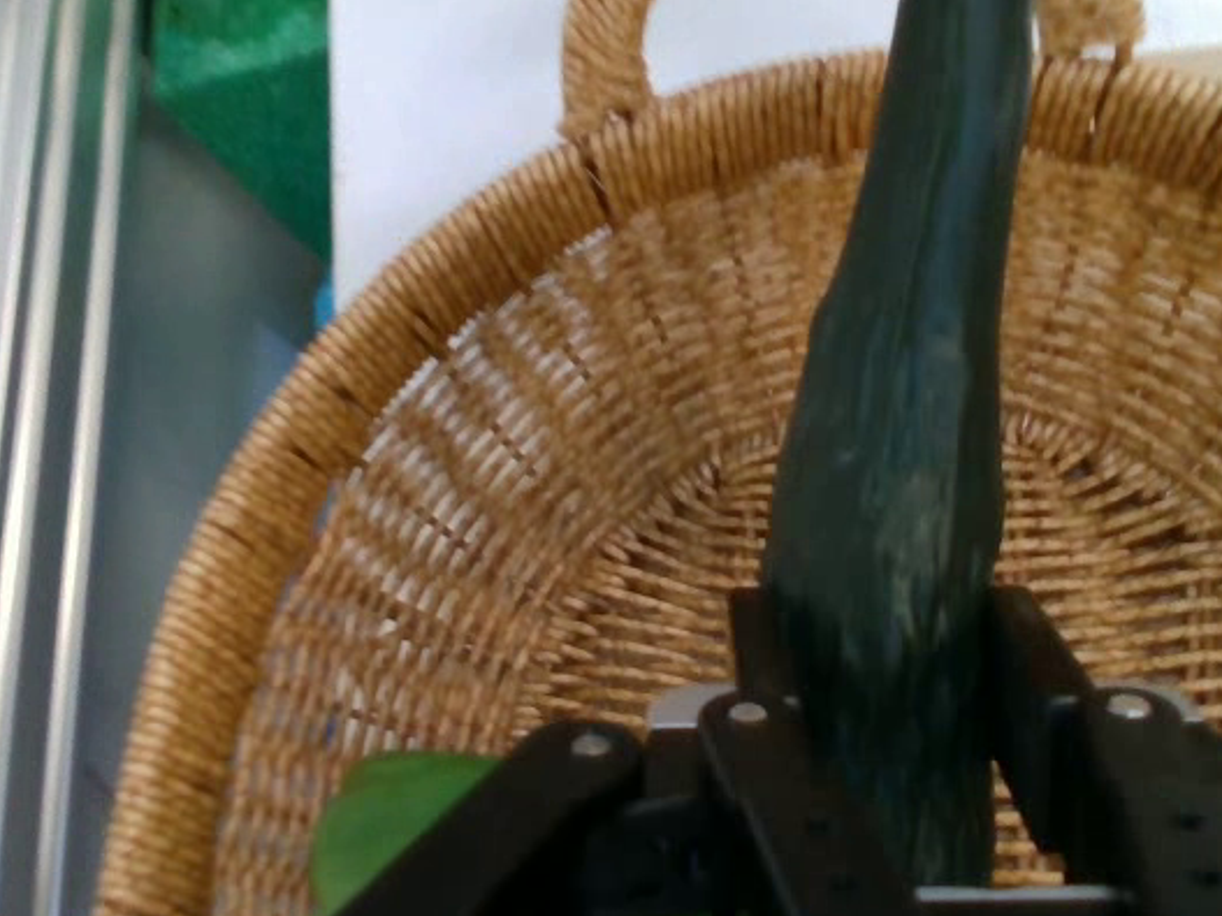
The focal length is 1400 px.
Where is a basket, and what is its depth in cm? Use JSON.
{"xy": [481, 529], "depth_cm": 31.8}
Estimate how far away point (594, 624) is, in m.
0.32
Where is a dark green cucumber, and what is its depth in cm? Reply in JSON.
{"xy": [889, 497], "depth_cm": 17.1}
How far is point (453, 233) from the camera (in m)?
0.28
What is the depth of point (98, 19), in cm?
57.3
